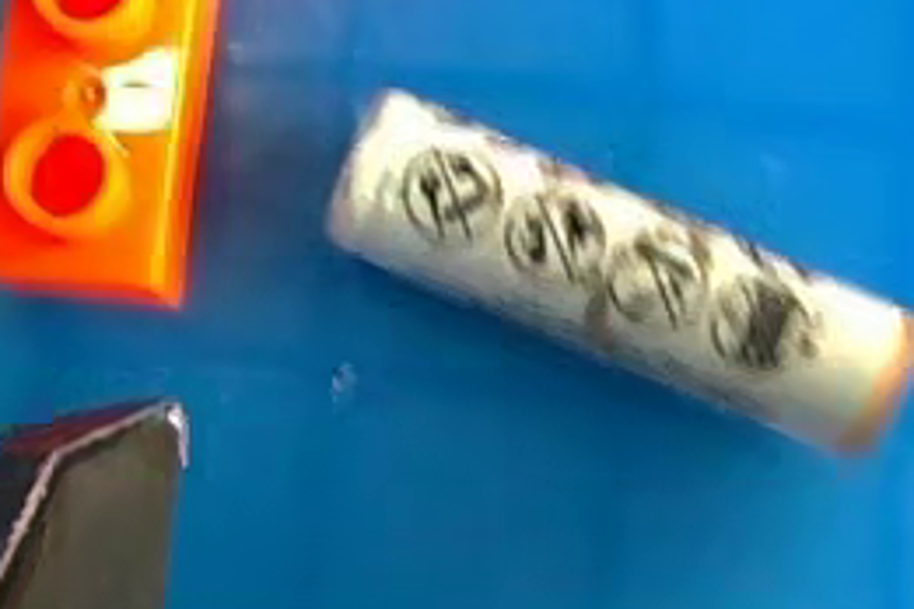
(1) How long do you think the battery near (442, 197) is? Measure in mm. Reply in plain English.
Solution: Estimated 52 mm.
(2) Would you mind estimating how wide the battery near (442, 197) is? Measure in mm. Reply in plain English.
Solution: The battery near (442, 197): about 14 mm.
